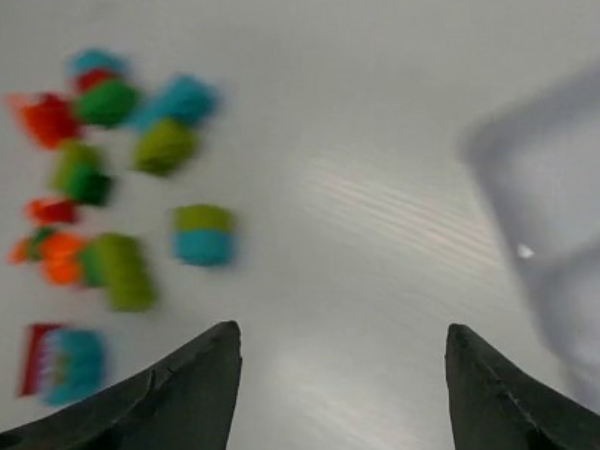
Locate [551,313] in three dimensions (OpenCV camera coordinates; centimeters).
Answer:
(14.7, 5.1, 32.9)

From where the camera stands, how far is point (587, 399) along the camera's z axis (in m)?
0.310

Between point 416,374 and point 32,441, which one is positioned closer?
point 32,441

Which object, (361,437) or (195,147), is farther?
(195,147)

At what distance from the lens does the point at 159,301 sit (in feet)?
1.599

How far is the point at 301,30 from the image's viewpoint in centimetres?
46.0

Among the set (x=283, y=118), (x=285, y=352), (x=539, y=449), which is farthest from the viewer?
(x=283, y=118)

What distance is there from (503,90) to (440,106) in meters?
0.042

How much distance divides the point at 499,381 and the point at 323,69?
0.375 meters

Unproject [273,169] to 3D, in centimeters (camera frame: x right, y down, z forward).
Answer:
(-1.9, -4.1, 45.1)

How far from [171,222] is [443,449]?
279mm

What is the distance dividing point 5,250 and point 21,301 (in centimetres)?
5.8

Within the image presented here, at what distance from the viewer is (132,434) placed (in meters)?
0.082

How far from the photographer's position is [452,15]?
397 mm

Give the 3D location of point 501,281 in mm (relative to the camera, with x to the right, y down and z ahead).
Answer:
(124, 35, 350)

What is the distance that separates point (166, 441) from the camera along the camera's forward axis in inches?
3.76

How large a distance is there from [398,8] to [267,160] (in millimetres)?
145

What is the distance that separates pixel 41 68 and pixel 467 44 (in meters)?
0.429

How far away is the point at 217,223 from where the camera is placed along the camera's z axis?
1.465 ft

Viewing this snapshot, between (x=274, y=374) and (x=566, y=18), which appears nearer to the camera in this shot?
(x=566, y=18)

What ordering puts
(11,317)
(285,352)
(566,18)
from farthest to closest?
(11,317), (285,352), (566,18)

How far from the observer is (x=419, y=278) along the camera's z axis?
378mm

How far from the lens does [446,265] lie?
14.57 inches
